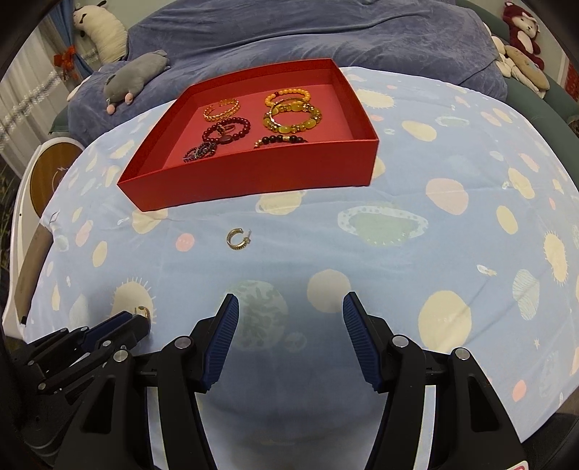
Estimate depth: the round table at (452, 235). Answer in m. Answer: about 0.149m
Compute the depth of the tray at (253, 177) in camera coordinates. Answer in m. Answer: about 0.175m
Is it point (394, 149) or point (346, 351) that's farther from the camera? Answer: point (394, 149)
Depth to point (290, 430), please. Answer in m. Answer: about 0.104m
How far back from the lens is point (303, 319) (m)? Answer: about 0.140m
